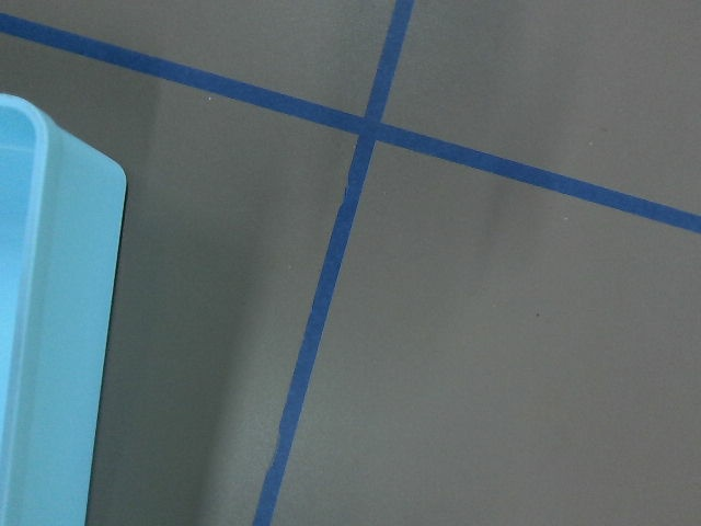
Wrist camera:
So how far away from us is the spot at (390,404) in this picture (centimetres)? about 30.4 cm
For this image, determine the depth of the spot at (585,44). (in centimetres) about 29.9 cm
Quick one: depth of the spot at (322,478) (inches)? about 12.0 in
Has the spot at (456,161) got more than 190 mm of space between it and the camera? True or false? true
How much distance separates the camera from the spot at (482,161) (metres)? about 0.299 m
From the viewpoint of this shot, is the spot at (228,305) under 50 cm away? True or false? true
